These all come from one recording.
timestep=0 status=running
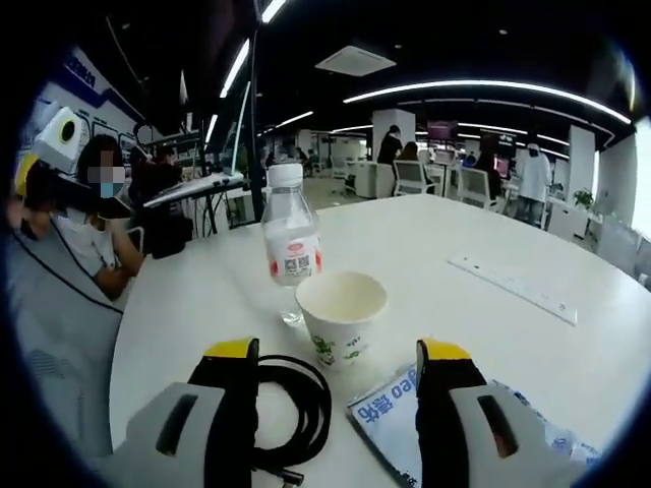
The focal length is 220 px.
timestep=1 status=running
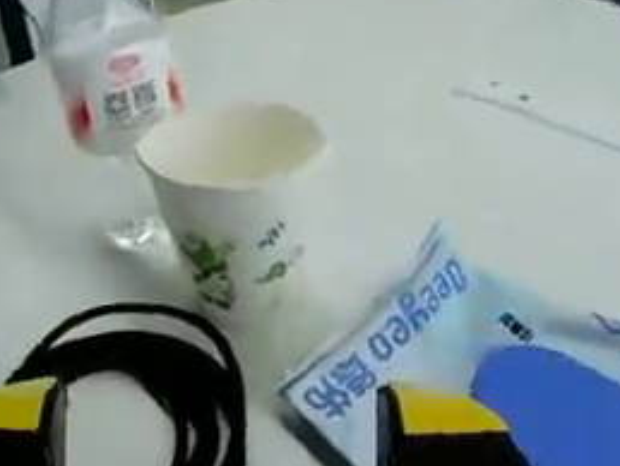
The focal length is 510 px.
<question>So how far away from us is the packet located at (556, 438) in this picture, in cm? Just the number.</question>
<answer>15.8</answer>
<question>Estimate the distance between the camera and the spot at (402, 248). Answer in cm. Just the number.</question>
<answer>26.0</answer>
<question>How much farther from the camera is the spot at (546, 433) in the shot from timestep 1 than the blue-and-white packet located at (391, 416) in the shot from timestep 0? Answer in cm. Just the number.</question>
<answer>3.4</answer>
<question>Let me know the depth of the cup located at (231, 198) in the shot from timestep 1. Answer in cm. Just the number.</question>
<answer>16.6</answer>
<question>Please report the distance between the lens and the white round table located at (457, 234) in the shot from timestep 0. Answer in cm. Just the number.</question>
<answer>49.6</answer>
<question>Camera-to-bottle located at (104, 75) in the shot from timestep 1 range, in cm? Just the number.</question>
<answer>19.5</answer>
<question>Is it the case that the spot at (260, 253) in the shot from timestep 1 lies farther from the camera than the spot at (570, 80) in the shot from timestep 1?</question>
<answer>no</answer>
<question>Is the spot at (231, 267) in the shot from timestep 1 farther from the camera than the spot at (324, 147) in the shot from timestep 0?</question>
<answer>no</answer>
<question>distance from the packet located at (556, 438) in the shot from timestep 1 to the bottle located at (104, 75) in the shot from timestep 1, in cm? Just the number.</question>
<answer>23.0</answer>
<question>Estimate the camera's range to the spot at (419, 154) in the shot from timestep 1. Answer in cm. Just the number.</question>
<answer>33.3</answer>
